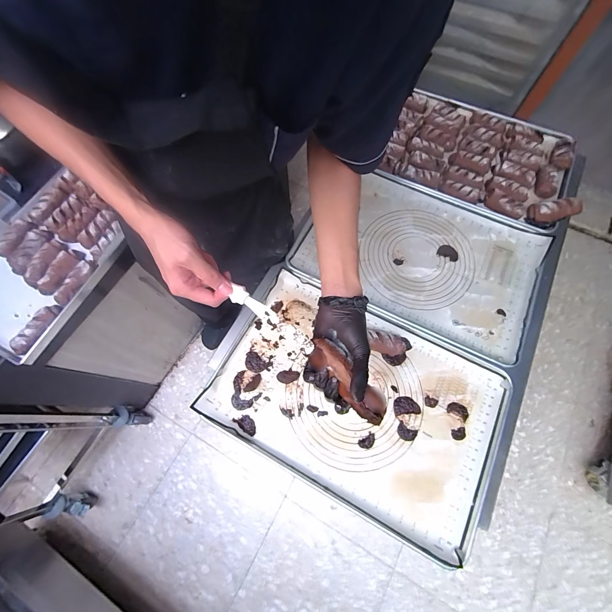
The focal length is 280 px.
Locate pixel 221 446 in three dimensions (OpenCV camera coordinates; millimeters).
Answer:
(-367, 609, 1234)

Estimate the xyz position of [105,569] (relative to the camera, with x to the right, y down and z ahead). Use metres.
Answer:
(-0.720, 0.945, 1.017)

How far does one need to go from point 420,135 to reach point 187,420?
1.403 metres

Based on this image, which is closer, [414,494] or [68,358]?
[414,494]

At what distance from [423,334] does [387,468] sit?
29.9 cm

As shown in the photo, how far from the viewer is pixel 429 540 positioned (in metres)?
0.524

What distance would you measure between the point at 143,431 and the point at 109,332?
543 mm

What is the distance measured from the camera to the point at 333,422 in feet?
1.992

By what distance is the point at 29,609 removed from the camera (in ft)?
2.548

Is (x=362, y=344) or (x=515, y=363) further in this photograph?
(x=515, y=363)

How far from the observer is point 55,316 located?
65.7 cm

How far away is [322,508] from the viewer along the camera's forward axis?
113.5 centimetres

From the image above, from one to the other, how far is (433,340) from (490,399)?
0.163m

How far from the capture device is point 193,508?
112.0cm

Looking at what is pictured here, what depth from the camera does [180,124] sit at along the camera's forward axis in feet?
0.797

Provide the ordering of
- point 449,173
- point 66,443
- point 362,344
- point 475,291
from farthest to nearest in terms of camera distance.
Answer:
point 66,443
point 449,173
point 475,291
point 362,344

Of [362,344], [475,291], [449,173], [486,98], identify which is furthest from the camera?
[486,98]

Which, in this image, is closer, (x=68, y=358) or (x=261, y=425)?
(x=261, y=425)

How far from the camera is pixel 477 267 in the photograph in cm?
73.2

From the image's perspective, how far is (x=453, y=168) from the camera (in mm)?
797

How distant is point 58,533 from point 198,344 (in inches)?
32.68

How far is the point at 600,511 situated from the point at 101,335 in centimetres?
190.6

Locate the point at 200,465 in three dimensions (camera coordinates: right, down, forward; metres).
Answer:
(-0.439, 0.667, 1.183)
